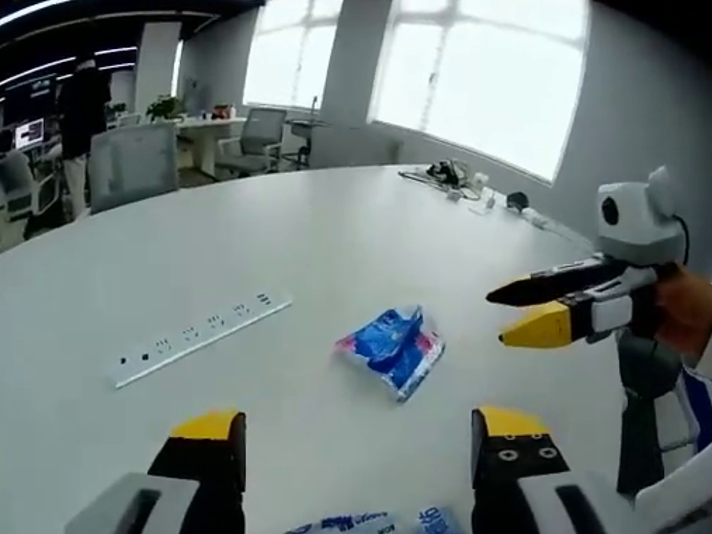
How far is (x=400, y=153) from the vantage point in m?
2.444

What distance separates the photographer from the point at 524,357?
1.357 feet

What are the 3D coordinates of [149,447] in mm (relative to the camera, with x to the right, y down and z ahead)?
(-206, 174, 197)

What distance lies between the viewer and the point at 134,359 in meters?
0.279

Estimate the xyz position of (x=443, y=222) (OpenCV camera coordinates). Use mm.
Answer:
(268, -138, 880)

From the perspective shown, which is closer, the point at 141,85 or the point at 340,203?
the point at 340,203

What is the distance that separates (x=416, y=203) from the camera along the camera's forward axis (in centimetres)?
100.2

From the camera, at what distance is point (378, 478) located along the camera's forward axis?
231mm

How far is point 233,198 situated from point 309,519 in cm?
76.4

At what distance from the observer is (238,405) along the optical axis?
272mm

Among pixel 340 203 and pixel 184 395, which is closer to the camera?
pixel 184 395

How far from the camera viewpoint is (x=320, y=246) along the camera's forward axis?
60.0 cm

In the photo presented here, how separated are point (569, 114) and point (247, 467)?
2.416m

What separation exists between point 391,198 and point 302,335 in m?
0.706

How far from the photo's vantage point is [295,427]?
0.266 meters

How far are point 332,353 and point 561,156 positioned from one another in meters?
2.121

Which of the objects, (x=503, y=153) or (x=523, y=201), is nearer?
(x=523, y=201)

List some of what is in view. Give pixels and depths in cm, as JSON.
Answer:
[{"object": "white power strip", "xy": [202, 337], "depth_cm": 33.9}, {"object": "white table", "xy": [111, 273], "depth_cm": 39.8}]
